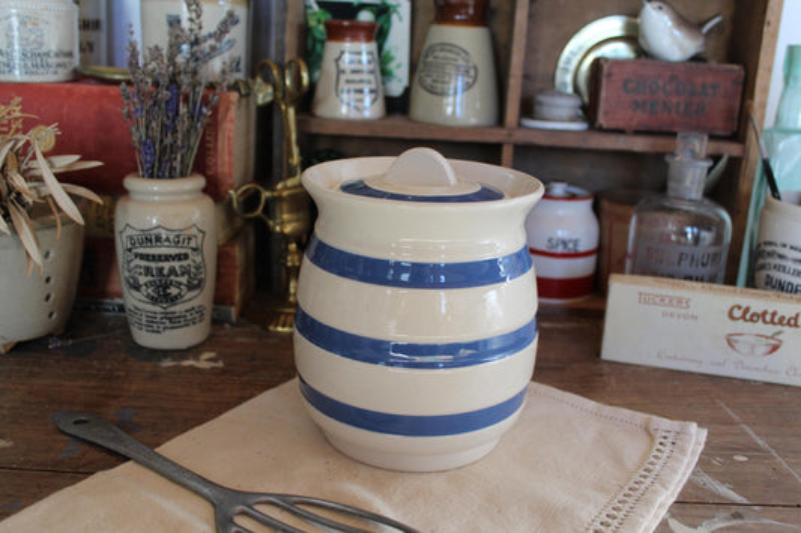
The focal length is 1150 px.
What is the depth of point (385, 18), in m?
0.976
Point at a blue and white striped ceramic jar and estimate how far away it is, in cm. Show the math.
Pixel: (415, 308)
Opposite edges: (409, 470), (424, 149)
Span in pixels = √((424 - 409)² + (470 - 149)²) = 321 px
Physical span ≈ 18.4 cm
Distance = focal length · physical span / span in pixels = 1150 · 18.4 / 321 = 65.9 cm
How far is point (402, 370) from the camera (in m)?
0.648
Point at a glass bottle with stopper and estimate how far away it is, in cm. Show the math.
Pixel: (681, 222)
Opposite edges: (674, 277), (695, 132)
Span in pixels = √((695 - 674)² + (277 - 132)²) = 147 px
Physical span ≈ 11.2 cm
Distance = focal length · physical span / span in pixels = 1150 · 11.2 / 147 = 87.6 cm
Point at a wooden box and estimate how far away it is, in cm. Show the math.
Pixel: (666, 96)
Opposite edges: (591, 93), (740, 98)
Span in pixels = √((740 - 591)² + (98 - 93)²) = 149 px
Physical span ≈ 11.8 cm
Distance = focal length · physical span / span in pixels = 1150 · 11.8 / 149 = 91.1 cm
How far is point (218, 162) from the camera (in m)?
0.866
